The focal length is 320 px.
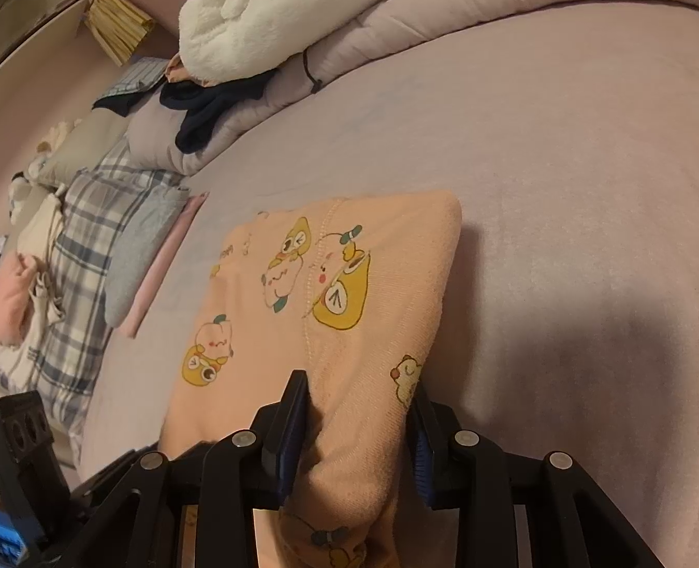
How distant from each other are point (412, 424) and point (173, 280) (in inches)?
14.95

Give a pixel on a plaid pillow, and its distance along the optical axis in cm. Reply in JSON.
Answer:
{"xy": [91, 252], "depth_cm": 52.5}

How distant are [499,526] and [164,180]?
838 millimetres

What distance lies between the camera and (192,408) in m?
0.159

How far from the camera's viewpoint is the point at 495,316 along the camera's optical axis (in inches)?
4.35

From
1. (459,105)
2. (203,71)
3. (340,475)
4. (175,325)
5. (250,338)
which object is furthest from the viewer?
(203,71)

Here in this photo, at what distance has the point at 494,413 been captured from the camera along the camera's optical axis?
9.3cm

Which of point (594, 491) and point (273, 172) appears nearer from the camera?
point (594, 491)

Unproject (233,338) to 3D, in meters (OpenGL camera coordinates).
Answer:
(-0.063, -0.029, -0.164)

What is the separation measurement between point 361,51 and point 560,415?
0.411 metres

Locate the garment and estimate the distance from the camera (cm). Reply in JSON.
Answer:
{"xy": [351, 295], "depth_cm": 10.7}

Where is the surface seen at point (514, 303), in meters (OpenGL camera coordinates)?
(0.061, -0.007, -0.108)

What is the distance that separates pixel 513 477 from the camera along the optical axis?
6.0 cm

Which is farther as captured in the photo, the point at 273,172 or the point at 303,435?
the point at 273,172

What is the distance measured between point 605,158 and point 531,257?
6.7 centimetres

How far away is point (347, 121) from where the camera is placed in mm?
275

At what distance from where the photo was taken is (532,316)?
0.332ft

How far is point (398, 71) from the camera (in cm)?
27.5

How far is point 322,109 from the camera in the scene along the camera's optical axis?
336mm
